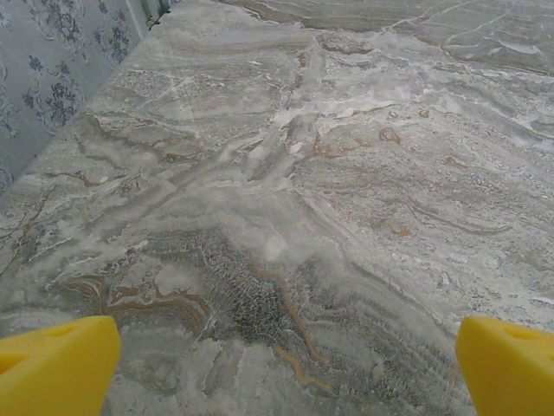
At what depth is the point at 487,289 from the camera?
15.3 centimetres

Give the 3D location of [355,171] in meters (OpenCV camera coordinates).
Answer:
(0.044, -0.022, 0.204)

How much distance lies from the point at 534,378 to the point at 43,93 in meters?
0.390

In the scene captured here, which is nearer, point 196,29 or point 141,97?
point 141,97

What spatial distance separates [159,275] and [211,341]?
4.5 centimetres

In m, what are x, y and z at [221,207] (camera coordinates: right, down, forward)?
(-0.034, -0.001, 0.195)

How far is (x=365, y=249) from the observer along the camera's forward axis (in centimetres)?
17.1

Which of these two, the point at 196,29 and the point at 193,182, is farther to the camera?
the point at 196,29

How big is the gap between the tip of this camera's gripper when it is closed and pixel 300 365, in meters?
0.057

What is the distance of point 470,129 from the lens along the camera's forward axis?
218 mm

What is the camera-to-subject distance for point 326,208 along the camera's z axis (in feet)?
0.620

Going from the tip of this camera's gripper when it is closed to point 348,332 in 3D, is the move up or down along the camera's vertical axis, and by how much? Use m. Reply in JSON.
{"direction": "down", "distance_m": 0.019}

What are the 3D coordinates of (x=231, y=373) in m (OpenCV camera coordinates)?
(-0.021, 0.069, 0.141)

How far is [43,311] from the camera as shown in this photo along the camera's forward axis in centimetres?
16.4

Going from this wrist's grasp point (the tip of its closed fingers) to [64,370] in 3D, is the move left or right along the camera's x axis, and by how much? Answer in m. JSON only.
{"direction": "left", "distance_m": 0.049}

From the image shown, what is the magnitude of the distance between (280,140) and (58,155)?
0.155 m

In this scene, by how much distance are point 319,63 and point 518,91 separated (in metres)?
0.147

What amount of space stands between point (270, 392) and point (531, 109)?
0.785ft

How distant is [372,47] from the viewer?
28.9 cm

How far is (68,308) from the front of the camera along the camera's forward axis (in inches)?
6.47

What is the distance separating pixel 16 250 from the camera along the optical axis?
188 millimetres

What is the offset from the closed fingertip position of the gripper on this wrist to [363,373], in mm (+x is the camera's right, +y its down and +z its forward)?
(32, 32, 44)

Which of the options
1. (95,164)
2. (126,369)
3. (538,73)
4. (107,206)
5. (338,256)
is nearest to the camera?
(126,369)

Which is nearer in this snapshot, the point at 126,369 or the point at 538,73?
the point at 126,369

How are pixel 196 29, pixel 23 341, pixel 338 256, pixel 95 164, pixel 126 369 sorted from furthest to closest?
1. pixel 196 29
2. pixel 95 164
3. pixel 338 256
4. pixel 126 369
5. pixel 23 341

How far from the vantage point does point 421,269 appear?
0.532ft

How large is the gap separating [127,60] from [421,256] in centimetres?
30.1
